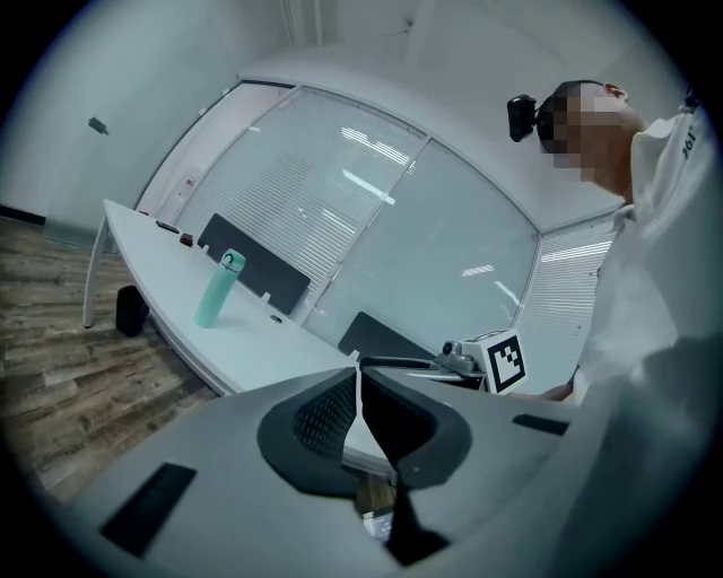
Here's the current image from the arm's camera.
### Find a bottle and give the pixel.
<217, 290>

